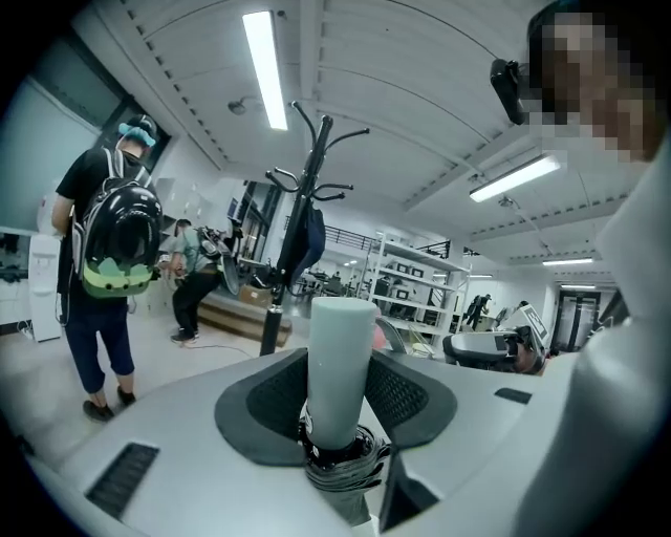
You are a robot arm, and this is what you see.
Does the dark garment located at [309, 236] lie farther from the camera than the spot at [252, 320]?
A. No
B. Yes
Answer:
A
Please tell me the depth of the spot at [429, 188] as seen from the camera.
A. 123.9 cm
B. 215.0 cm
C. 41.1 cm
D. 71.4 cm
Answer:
B
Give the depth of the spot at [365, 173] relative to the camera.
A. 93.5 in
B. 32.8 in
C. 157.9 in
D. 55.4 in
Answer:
A
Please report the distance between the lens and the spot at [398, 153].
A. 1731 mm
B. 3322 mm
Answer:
A
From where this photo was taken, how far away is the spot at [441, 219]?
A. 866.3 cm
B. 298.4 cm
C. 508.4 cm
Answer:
B
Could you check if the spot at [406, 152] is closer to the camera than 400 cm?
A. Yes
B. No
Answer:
A
